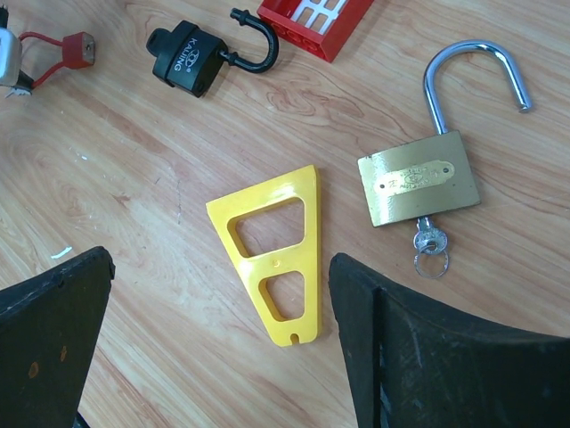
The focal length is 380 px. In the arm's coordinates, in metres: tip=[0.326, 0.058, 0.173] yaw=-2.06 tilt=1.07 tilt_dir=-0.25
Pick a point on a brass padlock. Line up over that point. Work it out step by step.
Brass padlock: pixel (418, 183)
Going straight down, the gripper lands at: (307, 261)
Offset right in the picture ≈ 0.077 m
Offset up in the picture ≈ 0.050 m
Picture right, in the arm's axes = (cos(yaw), sin(yaw)) = (cos(-2.06), sin(-2.06)) = (-0.470, -0.883)
Picture up, in the arm's axes = (-sin(yaw), cos(yaw)) = (0.883, -0.470)
Move = offset right × picture right + offset up × picture up = 0.077 × (-0.470, -0.883) + 0.050 × (0.883, -0.470) = (0.008, -0.091) m
New position = tip + move = (0.326, 0.058) + (0.008, -0.091) = (0.334, -0.033) m
Length of the move = √(0.008² + (-0.091)²) = 0.091 m
Already lined up (within 0.02 m)? 0.091 ≥ 0.02, so no
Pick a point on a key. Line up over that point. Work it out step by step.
Key: pixel (427, 239)
Going straight down, the gripper lands at: (307, 261)
Offset right in the picture ≈ 0.080 m
Offset up in the picture ≈ 0.014 m
Picture right, in the arm's axes = (cos(yaw), sin(yaw)) = (cos(-2.06), sin(-2.06)) = (-0.470, -0.883)
Picture up, in the arm's axes = (-sin(yaw), cos(yaw)) = (0.883, -0.470)
Move = offset right × picture right + offset up × picture up = 0.080 × (-0.470, -0.883) + 0.014 × (0.883, -0.470) = (-0.025, -0.077) m
New position = tip + move = (0.326, 0.058) + (-0.025, -0.077) = (0.301, -0.019) m
Length of the move = √((-0.025)² + (-0.077)²) = 0.081 m
Already lined up (within 0.02 m)? 0.081 ≥ 0.02, so no
